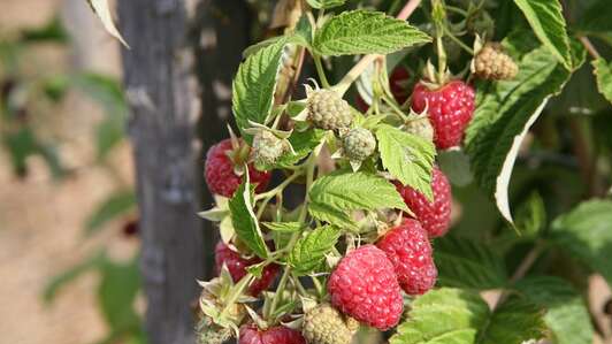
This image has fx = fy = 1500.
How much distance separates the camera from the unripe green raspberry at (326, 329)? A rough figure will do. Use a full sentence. From where the picture was taken, the unripe green raspberry at (326, 329) is about 41 cm away.
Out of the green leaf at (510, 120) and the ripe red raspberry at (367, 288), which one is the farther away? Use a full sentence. Of the green leaf at (510, 120) and the ripe red raspberry at (367, 288), the one sitting further away is the green leaf.
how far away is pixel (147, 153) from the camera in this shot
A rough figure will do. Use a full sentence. Relative to the camera, pixel (147, 153) sits at a depth of 57 cm.
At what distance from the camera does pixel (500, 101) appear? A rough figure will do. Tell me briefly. In camera coordinates, pixel (500, 101) has a depth of 47 cm.
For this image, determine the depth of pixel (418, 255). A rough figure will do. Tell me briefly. The camera is separated from pixel (418, 255) by 42 cm.
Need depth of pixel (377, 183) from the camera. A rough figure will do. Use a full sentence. Seen from the camera, pixel (377, 183) lies at a depth of 41 cm.
